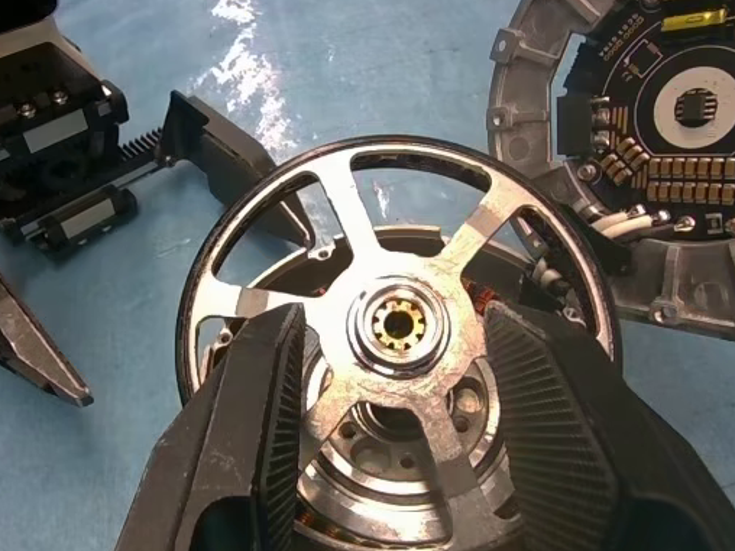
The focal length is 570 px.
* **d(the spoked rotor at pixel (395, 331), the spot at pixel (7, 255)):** 177 mm
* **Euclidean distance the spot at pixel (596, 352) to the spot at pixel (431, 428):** 35 mm
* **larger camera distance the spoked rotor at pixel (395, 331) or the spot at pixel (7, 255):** the spot at pixel (7, 255)
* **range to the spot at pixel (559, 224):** 131 mm
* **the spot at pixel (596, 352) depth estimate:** 82 mm
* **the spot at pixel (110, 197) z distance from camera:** 203 mm
